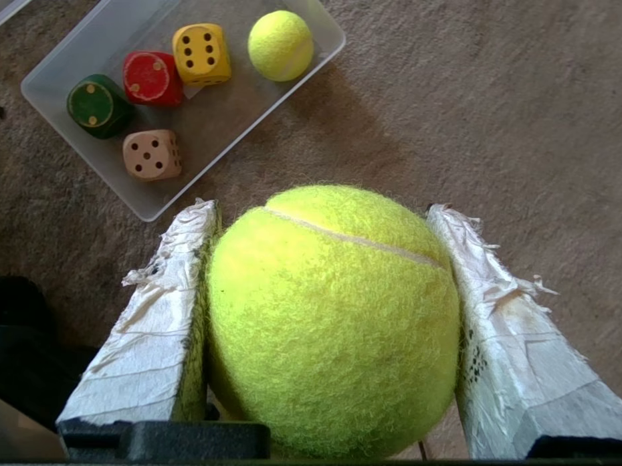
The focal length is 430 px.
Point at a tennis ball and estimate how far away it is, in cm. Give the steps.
Location: (281, 35)
Endpoints: (249, 50), (312, 41)
Span in pixels = √((312 - 249)² + (50 - 41)²) = 64 px
Real span ≈ 6.3 cm
Distance = focal length · real span / span in pixels = 430 · 6.3 / 64 = 42.3 cm
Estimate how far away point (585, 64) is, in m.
0.469
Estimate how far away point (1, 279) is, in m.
0.453
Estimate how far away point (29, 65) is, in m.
0.474
